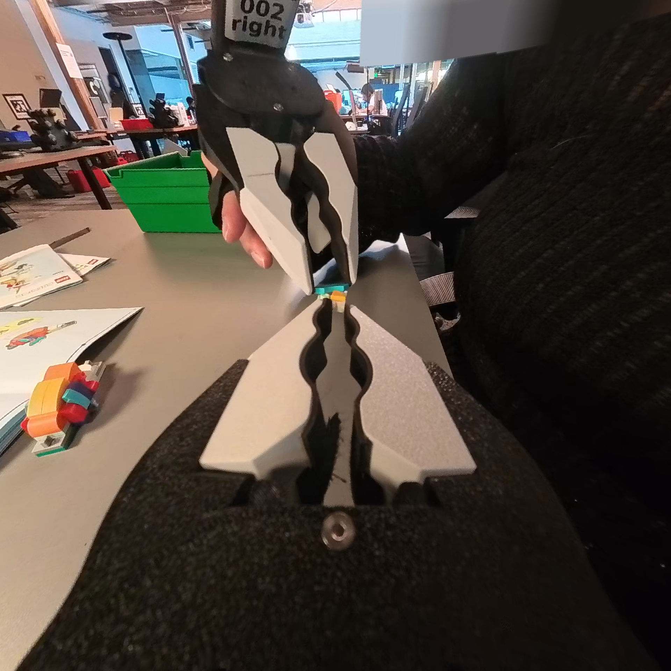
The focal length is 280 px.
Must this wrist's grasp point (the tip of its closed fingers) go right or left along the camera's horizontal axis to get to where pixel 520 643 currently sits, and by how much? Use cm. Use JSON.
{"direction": "right", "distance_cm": 2.5}

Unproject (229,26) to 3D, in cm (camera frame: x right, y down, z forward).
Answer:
(-6.1, -17.8, 16.2)

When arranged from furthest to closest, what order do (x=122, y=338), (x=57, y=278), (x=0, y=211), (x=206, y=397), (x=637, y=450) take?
(x=0, y=211) > (x=57, y=278) > (x=122, y=338) > (x=637, y=450) > (x=206, y=397)

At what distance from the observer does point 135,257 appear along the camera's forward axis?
0.431 meters

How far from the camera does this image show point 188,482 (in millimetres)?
61

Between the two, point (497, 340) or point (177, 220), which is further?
point (177, 220)

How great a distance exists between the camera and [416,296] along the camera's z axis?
0.315m

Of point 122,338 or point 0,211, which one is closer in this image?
point 122,338

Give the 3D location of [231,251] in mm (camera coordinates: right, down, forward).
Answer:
(-160, -128, 432)

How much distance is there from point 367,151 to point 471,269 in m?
0.177

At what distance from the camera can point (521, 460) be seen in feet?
0.216

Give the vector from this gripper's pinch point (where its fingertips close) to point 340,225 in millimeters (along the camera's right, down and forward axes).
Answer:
(3, -48, 9)

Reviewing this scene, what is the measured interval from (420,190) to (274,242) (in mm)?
248

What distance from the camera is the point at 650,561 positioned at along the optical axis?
13.9 centimetres

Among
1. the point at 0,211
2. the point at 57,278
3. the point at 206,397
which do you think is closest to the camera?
the point at 206,397

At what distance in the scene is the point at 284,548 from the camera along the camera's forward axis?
0.047 m

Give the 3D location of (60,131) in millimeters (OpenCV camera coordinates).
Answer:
(-2420, -1793, 2476)

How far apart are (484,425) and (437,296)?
405 mm

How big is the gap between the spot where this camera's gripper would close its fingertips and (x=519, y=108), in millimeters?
240

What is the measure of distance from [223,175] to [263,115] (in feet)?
0.137

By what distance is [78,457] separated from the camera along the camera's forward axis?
181 millimetres

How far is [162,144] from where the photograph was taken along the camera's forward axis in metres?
3.893

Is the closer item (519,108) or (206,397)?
(206,397)

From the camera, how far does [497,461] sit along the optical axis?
0.214 ft

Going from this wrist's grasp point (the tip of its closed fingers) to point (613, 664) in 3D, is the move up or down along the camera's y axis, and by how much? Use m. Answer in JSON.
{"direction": "down", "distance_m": 0.061}

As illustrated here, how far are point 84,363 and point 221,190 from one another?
0.205 meters

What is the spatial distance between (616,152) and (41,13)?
800.0 cm
